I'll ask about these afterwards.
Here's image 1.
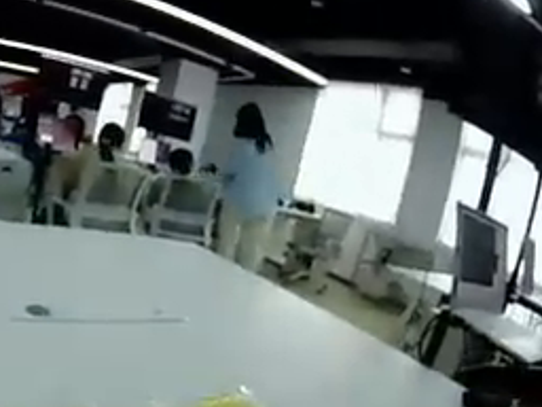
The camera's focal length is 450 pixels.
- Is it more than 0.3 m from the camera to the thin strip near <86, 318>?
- Yep.
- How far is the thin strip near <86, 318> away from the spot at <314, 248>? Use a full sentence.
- The thin strip near <86, 318> and the spot at <314, 248> are 4.50 m apart.
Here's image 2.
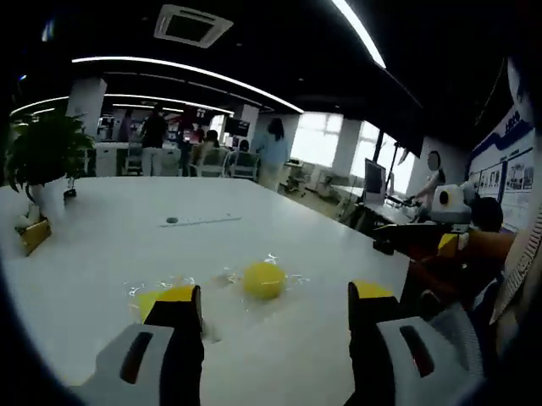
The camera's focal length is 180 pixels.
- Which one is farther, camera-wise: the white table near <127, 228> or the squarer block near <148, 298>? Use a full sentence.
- Of the white table near <127, 228> and the squarer block near <148, 298>, the one sitting further away is the white table.
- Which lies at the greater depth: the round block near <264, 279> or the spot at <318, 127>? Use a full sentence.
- In this photo, of the round block near <264, 279> and the spot at <318, 127>, the more distant one is the spot at <318, 127>.
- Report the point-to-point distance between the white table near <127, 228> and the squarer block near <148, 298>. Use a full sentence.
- The straight-line distance between the white table near <127, 228> and the squarer block near <148, 298> is 0.29 m.
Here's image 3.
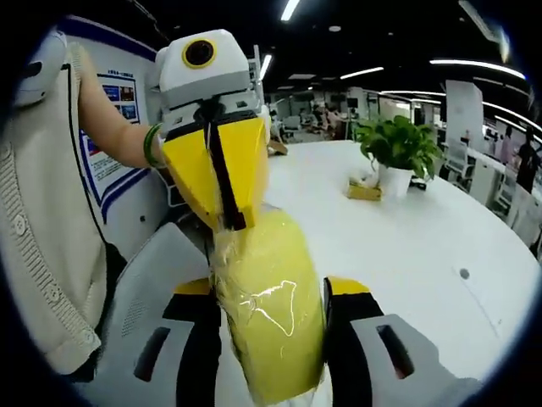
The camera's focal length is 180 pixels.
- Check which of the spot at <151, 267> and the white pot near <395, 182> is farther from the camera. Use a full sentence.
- Comparing the white pot near <395, 182> and the spot at <151, 267>, the more distant object is the white pot near <395, 182>.
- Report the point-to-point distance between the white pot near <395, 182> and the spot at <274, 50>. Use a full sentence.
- Measured point to point, the white pot near <395, 182> and the spot at <274, 50> are 4.31 m apart.
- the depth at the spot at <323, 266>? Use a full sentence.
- From the look of it, the spot at <323, 266> is 0.38 m from the camera.
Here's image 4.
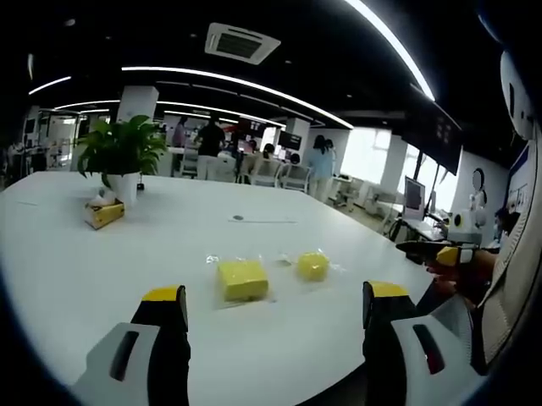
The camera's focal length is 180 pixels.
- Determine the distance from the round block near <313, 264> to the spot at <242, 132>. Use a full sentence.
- The distance separating the round block near <313, 264> and the spot at <242, 132> is roughly 3.52 m.
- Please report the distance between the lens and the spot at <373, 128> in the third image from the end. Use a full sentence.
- The range from the camera to the spot at <373, 128> in the third image from the end is 4.14 m.
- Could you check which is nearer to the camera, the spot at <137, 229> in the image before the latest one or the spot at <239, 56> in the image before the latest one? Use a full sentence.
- Of the two, the spot at <137, 229> in the image before the latest one and the spot at <239, 56> in the image before the latest one, the one nearest the camera is the spot at <239, 56> in the image before the latest one.
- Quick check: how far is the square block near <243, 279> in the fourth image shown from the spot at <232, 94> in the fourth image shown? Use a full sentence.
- The Euclidean distance from the square block near <243, 279> in the fourth image shown to the spot at <232, 94> in the fourth image shown measures 5.97 m.
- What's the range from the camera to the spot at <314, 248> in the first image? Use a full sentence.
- Seen from the camera, the spot at <314, 248> in the first image lies at a depth of 5.03 m.
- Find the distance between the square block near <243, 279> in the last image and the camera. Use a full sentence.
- The distance from the camera to the square block near <243, 279> in the last image is 0.30 m.
